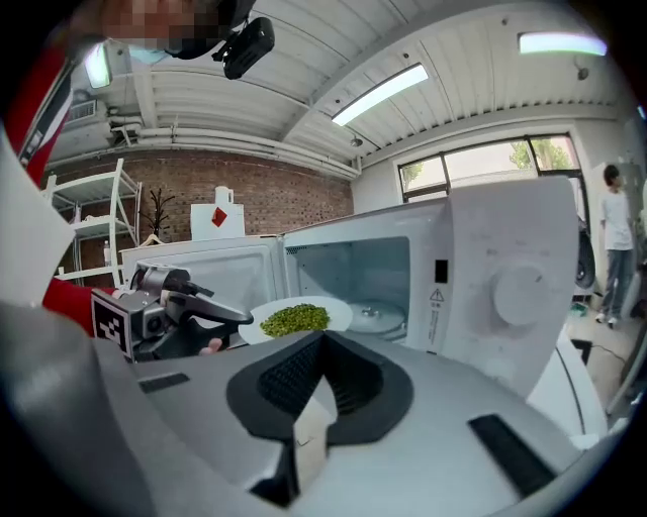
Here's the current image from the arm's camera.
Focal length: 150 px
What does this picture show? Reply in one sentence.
A wide-angle view of a robotic gripper near an open white microwave, with a white plate of chopped green food in front of it, in a room with a brick wall and a person standing at the right.
Tell me the distance between the camera and the point at 447,305. Use m. A rough figure will do.
Approximately 0.1m
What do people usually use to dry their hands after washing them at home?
A towel
The brick wall at pixel 293,207 — depth? Use m. A rough figure will do.
Approximately 2.4m
Is the point at 457,329 or the point at 237,252 the nearer one?
The point at 457,329
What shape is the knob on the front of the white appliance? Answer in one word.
Round
Which of the point at 307,221 and the point at 345,133 is at the greater distance from the camera?
The point at 307,221
